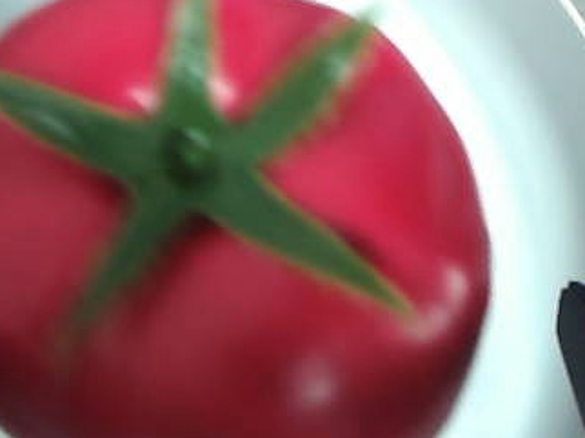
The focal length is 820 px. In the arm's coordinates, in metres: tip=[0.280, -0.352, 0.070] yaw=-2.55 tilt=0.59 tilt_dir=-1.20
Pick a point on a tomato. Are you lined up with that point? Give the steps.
Tomato: pixel (209, 257)
Spot straight below the gripper: (263, 309)
Error right in the image ~ -0.011 m
Error up in the image ~ 0.006 m
Image right, in the arm's axes = (cos(yaw), sin(yaw)) = (cos(-2.55), sin(-2.55)) = (-0.830, -0.558)
Image up, in the arm's axes = (-sin(yaw), cos(yaw)) = (0.558, -0.830)
Move = error right * image right + error up * image up = -0.011 * (-0.830, -0.558) + 0.006 * (0.558, -0.830) = (0.012, 0.001) m
New position = tip + move = (0.280, -0.352) + (0.012, 0.001) = (0.292, -0.351) m
Length of the move = sqrt(0.012**2 + 0.001**2) = 0.012 m
Lined up (within 0.02 m)? 0.012 < 0.02, so yes
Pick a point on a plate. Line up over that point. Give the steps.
Plate: pixel (535, 39)
Spot straight below the gripper: (263, 309)
Error right in the image ~ 0.063 m
Error up in the image ~ 0.055 m
Image right, in the arm's axes = (cos(yaw), sin(yaw)) = (cos(-2.55), sin(-2.55)) = (-0.830, -0.558)
Image up, in the arm's axes = (-sin(yaw), cos(yaw)) = (0.558, -0.830)
Move = error right * image right + error up * image up = 0.063 * (-0.830, -0.558) + 0.055 * (0.558, -0.830) = (-0.022, -0.081) m
New position = tip + move = (0.280, -0.352) + (-0.022, -0.081) = (0.258, -0.433) m
Length of the move = sqrt((-0.022)**2 + (-0.081)**2) = 0.084 m
Lined up to begin with (within 0.02 m)? 0.084 >= 0.02, so no
